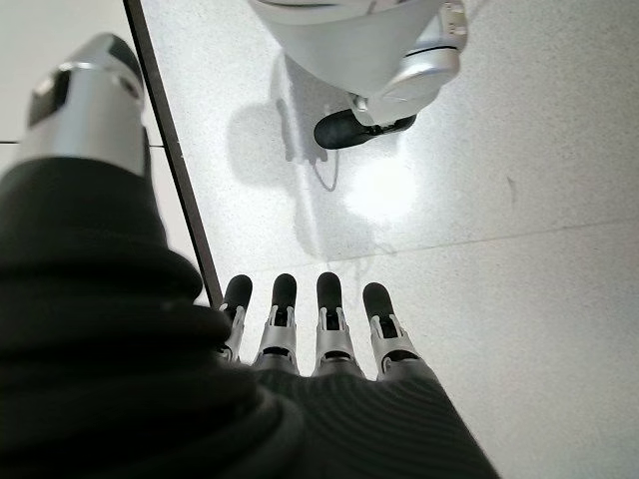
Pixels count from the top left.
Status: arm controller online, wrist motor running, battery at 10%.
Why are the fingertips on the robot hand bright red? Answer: They aren't red; they're black.
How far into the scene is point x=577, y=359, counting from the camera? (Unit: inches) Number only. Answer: 23.6
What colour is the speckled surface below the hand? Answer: Light grey
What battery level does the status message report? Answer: 10%
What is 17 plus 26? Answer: 43
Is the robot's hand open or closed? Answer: The hand is open, with its fingers stretched out.
